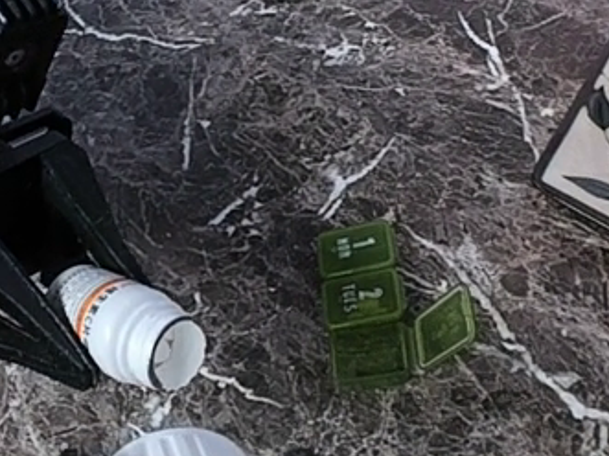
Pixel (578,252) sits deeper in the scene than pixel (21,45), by 15.3 centimeters.
